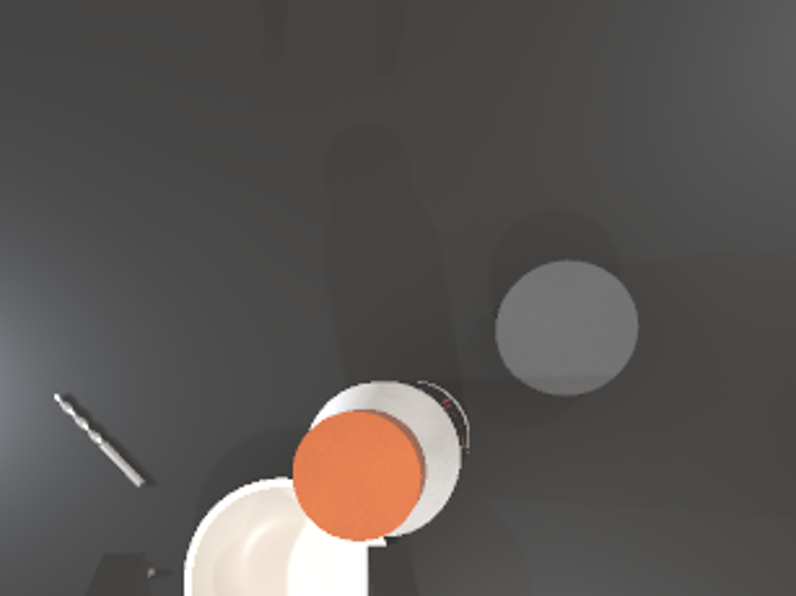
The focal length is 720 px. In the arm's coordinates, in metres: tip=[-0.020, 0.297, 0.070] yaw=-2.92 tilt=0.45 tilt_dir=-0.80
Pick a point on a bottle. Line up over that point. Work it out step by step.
Bottle: pixel (379, 459)
Spot straight below the gripper: (342, 519)
Error right in the picture ≈ 0.009 m
Error up in the picture ≈ 0.013 m
Picture right, in the arm's axes = (cos(yaw), sin(yaw)) = (cos(-2.92), sin(-2.92)) = (-0.976, -0.220)
Picture up, in the arm's axes = (-sin(yaw), cos(yaw)) = (0.220, -0.976)
Move = error right * picture right + error up * picture up = 0.009 * (-0.976, -0.220) + 0.013 * (0.220, -0.976) = (-0.006, -0.015) m
New position = tip + move = (-0.020, 0.297) + (-0.006, -0.015) = (-0.026, 0.282) m
Distance to move = sqrt((-0.006)^2 + (-0.015)^2) = 0.016 m
Lined up to begin with (within 0.02 m)? 0.016 < 0.02, so yes
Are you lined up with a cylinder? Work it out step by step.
Cylinder: pixel (566, 327)
Spot straight below the gripper: (342, 519)
Error right in the picture ≈ 0.058 m
Error up in the picture ≈ 0.046 m
Picture right, in the arm's axes = (cos(yaw), sin(yaw)) = (cos(-2.92), sin(-2.92)) = (-0.976, -0.220)
Picture up, in the arm's axes = (-sin(yaw), cos(yaw)) = (0.220, -0.976)
Move = error right * picture right + error up * picture up = 0.058 * (-0.976, -0.220) + 0.046 * (0.220, -0.976) = (-0.046, -0.058) m
New position = tip + move = (-0.020, 0.297) + (-0.046, -0.058) = (-0.066, 0.239) m
Distance to move = sqrt((-0.046)^2 + (-0.058)^2) = 0.074 m
Lined up (within 0.02 m)? 0.074 >= 0.02, so no
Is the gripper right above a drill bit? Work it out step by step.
Drill bit: pixel (105, 447)
Spot straight below the gripper: (342, 519)
Error right in the picture ≈ -0.127 m
Error up in the picture ≈ 0.007 m
Picture right, in the arm's axes = (cos(yaw), sin(yaw)) = (cos(-2.92), sin(-2.92)) = (-0.976, -0.220)
Picture up, in the arm's axes = (-sin(yaw), cos(yaw)) = (0.220, -0.976)
Move = error right * picture right + error up * picture up = -0.127 * (-0.976, -0.220) + 0.007 * (0.220, -0.976) = (0.125, 0.021) m
New position = tip + move = (-0.020, 0.297) + (0.125, 0.021) = (0.105, 0.318) m
Distance to move = sqrt(0.125^2 + 0.021^2) = 0.127 m
Lined up (within 0.02 m)? 0.127 >= 0.02, so no
